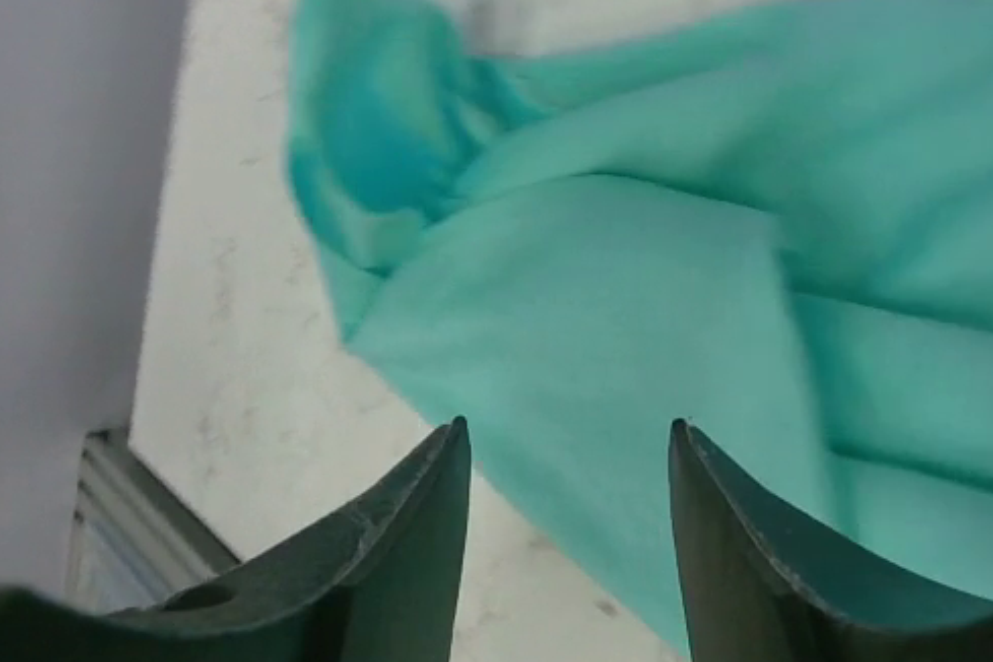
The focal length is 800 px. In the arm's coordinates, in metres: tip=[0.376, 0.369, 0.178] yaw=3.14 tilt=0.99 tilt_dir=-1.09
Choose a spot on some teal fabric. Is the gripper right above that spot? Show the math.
Teal fabric: pixel (894, 234)
Spot straight below the gripper: (798, 385)
Gap right in the picture ~ 0.023 m
Gap up in the picture ~ 0.049 m
Picture right, in the arm's axes = (cos(yaw), sin(yaw)) = (cos(3.14), sin(3.14)) = (-1.000, 0.002)
Picture up, in the arm's axes = (-sin(yaw), cos(yaw)) = (-0.002, -1.000)
Move = gap right * picture right + gap up * picture up = 0.023 * (-1.000, 0.002) + 0.049 * (-0.002, -1.000) = (-0.023, -0.049) m
Goal = tip + move = (0.376, 0.369) + (-0.023, -0.049) = (0.353, 0.320) m
Distance to move = sqrt((-0.023)**2 + (-0.049)**2) = 0.054 m
Lined up (within 0.02 m)? 0.054 >= 0.02, so no
